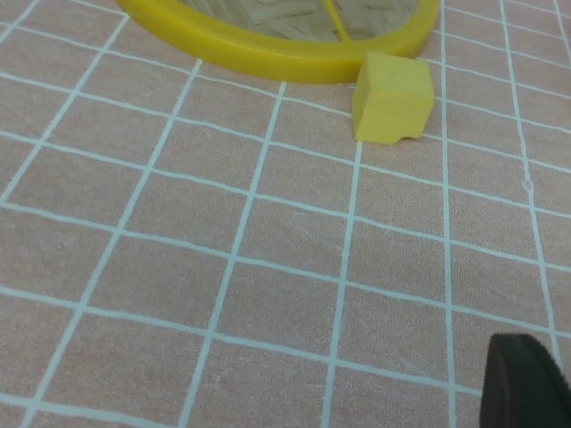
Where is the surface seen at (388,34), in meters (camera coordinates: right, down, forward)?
(0.062, -0.108, 0.385)

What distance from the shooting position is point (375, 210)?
30.9 cm

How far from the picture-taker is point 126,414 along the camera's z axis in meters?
0.22

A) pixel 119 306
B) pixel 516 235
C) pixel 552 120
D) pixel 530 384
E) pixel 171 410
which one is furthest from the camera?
pixel 552 120

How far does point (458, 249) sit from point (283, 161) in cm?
9.5

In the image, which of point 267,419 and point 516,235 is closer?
point 267,419

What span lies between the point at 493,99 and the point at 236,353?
250mm

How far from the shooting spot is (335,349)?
0.816 feet

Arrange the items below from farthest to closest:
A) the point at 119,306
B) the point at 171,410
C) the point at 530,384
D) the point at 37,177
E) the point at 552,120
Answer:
the point at 552,120, the point at 37,177, the point at 119,306, the point at 171,410, the point at 530,384

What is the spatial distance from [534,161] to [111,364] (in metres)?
0.26

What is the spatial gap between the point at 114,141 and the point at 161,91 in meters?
0.05

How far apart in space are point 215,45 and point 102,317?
0.571 feet

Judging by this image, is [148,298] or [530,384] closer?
[530,384]

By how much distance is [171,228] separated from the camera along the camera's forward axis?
0.28m

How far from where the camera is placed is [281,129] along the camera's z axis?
0.34m

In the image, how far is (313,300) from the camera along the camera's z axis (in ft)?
0.86

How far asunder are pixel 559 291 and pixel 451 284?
0.06 m

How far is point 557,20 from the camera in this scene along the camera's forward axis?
48.9 cm

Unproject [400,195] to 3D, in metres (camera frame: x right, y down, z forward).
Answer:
(0.058, -0.009, 0.319)

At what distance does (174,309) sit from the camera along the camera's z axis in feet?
0.81

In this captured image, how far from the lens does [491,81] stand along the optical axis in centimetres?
41.0

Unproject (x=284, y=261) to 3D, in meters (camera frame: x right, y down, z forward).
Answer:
(0.000, 0.020, 0.275)

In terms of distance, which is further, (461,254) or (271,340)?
(461,254)
